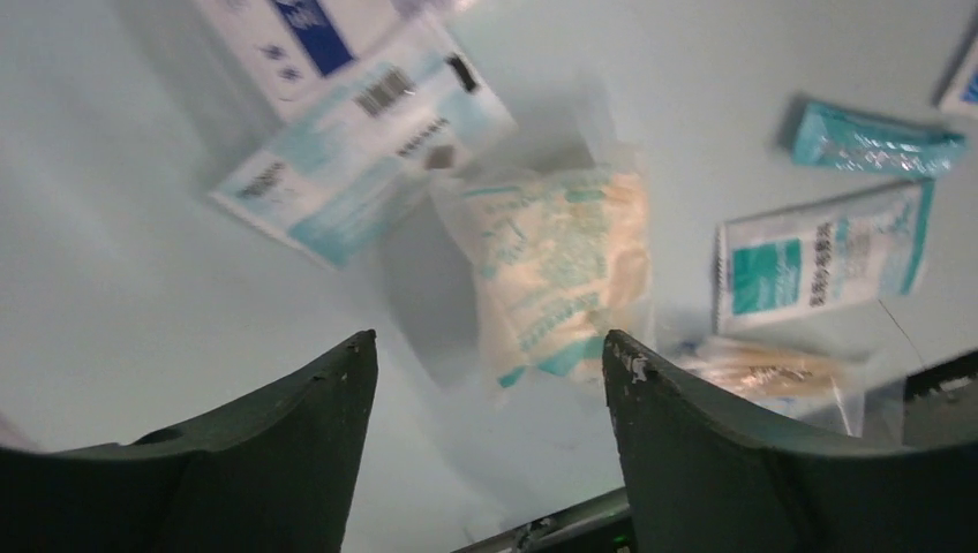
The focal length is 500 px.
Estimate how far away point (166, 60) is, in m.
0.18
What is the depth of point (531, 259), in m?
0.19
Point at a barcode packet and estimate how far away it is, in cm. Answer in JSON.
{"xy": [408, 115], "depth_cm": 18.0}
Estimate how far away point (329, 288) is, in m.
0.23
